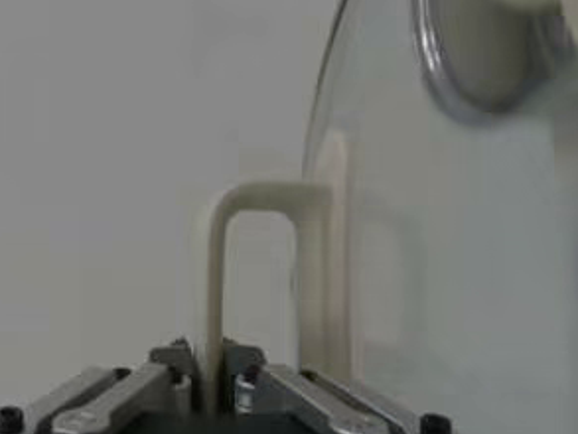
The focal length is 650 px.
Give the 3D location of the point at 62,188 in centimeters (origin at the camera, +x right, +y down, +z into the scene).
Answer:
(-19.6, -2.5, 54.0)

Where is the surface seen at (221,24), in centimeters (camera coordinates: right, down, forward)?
(-6.3, -17.8, 59.5)

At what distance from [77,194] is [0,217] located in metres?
0.07

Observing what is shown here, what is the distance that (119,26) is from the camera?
57.7cm

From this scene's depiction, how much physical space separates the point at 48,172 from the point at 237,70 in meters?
0.19

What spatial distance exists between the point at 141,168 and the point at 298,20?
0.20 meters

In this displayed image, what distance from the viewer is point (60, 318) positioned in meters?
0.52

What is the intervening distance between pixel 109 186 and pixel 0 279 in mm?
121

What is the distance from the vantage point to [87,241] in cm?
53.6

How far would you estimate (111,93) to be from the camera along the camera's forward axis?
0.56 meters

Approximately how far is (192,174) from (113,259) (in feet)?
0.33

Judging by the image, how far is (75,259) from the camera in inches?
20.92

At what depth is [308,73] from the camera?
0.60 meters

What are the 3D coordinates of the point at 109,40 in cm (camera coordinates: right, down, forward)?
(-16.4, -16.2, 57.3)

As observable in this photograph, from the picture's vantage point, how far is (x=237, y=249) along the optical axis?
0.57m

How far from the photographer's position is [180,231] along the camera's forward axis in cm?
55.5

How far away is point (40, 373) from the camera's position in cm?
50.9
